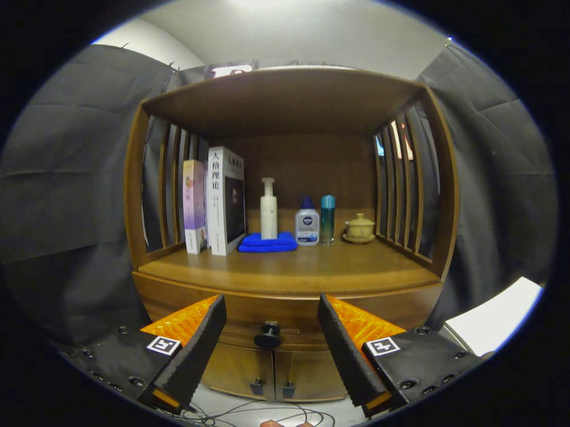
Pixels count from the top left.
**Question:** Find the distance between the round black knob at (268,335) and the camera.
**Answer:** approx. 20.7 cm

**Question:** Find the distance between the lidded yellow cup at (360,228) and the camera.
**Answer:** approx. 46.0 cm

**Question:** Find the distance between the folded blue cloth at (268,242) and the camera.
**Answer:** approx. 42.4 cm

**Question:** Find the distance between the white pump bottle at (268,209) and the camera.
**Answer:** approx. 47.6 cm

**Question:** Find the distance between pixel (181,338) and the camera.
**Answer:** approx. 7.0 cm

